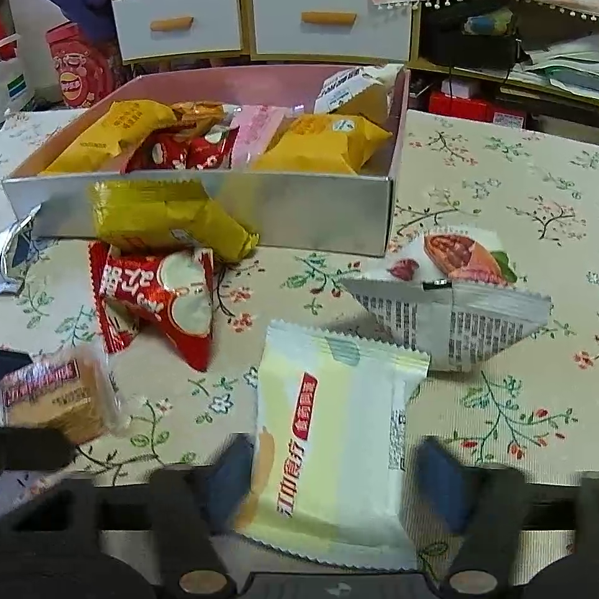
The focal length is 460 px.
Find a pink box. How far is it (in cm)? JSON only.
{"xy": [296, 210], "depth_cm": 21.8}
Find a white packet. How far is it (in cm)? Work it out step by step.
Location: (461, 322)
Edges: (415, 238), (486, 358)
Apparent size = √((486 − 415)² + (358 − 238)²) = 139 px
True size ≈ 5.3 cm
Distance = focal length × true size / apparent size = 460 × 5.3 / 139 = 17.5 cm
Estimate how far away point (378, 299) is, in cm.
17.2
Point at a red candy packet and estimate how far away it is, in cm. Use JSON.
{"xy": [168, 291], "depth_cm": 17.5}
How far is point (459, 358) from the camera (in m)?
0.170
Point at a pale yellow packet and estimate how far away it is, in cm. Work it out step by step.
Location: (333, 395)
Edges: (257, 435), (404, 457)
Apparent size = √((404 − 257)² + (457 − 435)²) = 149 px
True size ≈ 4.8 cm
Distance = focal length × true size / apparent size = 460 × 4.8 / 149 = 14.8 cm
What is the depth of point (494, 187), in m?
0.288
